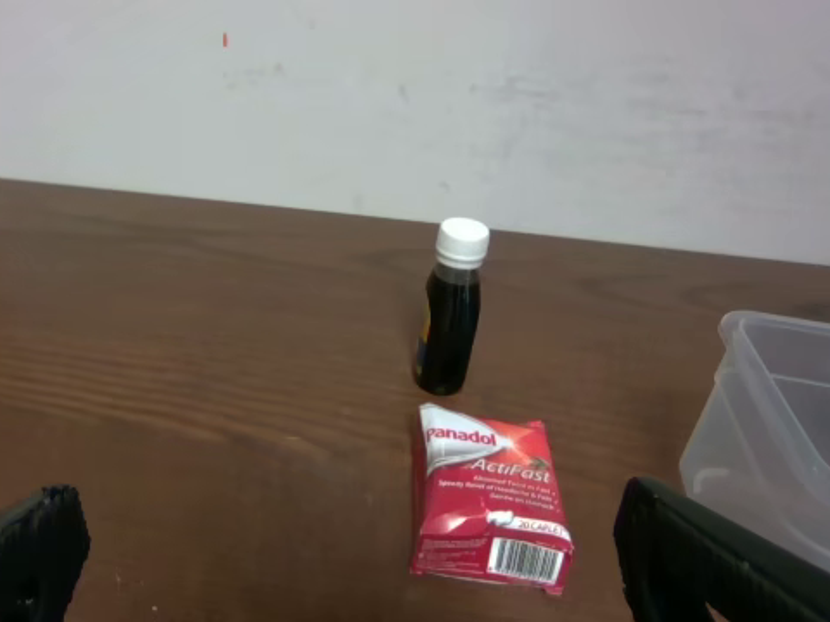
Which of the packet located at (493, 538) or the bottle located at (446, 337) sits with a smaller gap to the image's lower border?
the packet
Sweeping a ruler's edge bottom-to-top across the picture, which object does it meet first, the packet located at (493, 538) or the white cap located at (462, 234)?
the packet
